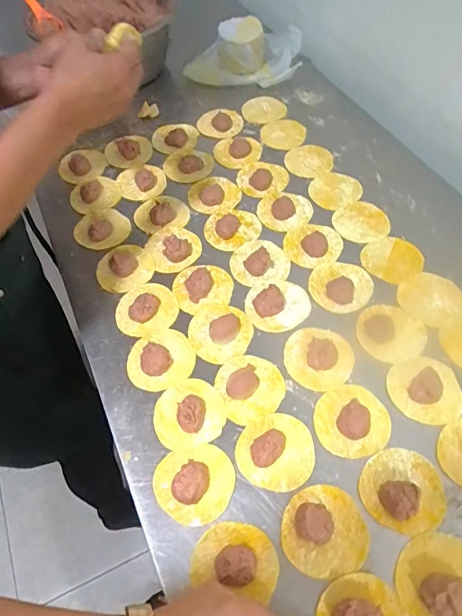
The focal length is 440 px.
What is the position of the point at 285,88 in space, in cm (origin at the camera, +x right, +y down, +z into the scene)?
(10.3, -41.7, 83.5)

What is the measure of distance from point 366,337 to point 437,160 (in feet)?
1.82

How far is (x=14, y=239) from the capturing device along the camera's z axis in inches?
21.71

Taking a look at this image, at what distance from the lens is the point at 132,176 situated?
2.365ft

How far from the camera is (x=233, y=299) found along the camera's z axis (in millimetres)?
589

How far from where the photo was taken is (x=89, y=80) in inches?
17.27

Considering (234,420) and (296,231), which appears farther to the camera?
(296,231)

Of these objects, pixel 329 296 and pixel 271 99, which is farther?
pixel 271 99

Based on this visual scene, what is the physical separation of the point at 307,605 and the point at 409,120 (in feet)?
2.90

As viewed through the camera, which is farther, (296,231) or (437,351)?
(296,231)

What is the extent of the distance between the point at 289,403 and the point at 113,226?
37.6 cm

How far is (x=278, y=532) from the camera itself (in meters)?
0.43

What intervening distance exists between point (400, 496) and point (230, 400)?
199 millimetres

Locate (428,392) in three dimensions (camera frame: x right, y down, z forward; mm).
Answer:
(218, 94, 486)

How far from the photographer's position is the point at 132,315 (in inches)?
22.63

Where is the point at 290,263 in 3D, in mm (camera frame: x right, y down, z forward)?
(84, -63, 622)

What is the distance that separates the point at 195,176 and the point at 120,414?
408 millimetres

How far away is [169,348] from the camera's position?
0.55 m

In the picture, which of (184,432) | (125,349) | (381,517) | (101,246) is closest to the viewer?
(381,517)

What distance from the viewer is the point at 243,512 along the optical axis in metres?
0.44

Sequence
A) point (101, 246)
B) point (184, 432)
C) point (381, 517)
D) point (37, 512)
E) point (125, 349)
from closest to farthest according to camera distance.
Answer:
point (381, 517), point (184, 432), point (125, 349), point (101, 246), point (37, 512)

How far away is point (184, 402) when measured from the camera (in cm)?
49.1

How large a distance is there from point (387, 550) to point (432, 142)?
794mm
